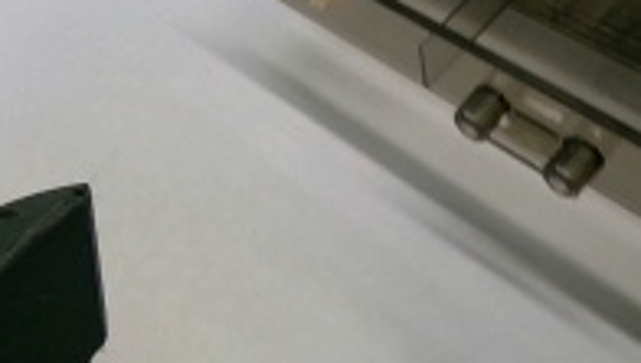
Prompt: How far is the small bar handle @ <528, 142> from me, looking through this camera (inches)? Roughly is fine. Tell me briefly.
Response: The small bar handle @ <528, 142> is at a depth of 6 in.

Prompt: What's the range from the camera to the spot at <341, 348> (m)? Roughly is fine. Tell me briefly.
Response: The camera sees the spot at <341, 348> at a depth of 0.19 m.

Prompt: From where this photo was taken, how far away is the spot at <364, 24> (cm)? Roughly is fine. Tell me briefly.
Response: The distance from the camera to the spot at <364, 24> is 19 cm.

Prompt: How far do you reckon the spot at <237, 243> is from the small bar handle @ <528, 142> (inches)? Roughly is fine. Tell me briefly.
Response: From the spot at <237, 243> to the small bar handle @ <528, 142> it is 4 in.

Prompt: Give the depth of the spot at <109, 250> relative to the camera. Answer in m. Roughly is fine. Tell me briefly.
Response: The camera is separated from the spot at <109, 250> by 0.22 m.

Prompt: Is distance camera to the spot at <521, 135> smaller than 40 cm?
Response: Yes

